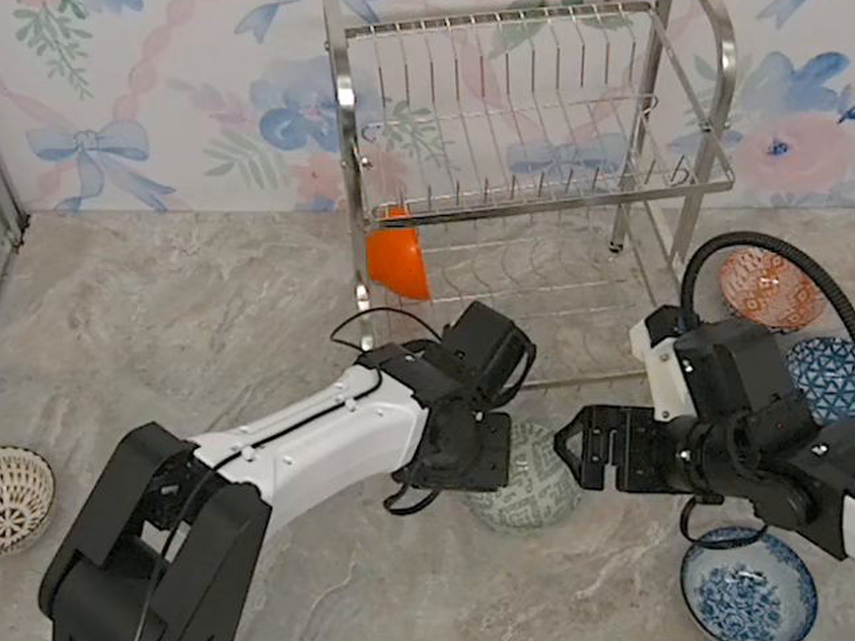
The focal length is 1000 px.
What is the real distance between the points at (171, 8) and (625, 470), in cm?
67.2
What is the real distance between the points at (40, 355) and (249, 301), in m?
0.234
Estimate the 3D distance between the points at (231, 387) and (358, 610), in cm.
29.3
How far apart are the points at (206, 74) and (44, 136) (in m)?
0.220
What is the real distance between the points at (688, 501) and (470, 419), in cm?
17.6
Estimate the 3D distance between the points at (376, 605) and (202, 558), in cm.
44.4
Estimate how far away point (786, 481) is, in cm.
61.7
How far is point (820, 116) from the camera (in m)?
1.145
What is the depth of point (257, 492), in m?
0.532
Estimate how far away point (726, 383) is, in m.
0.670
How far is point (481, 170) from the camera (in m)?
1.112
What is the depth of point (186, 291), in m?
1.157
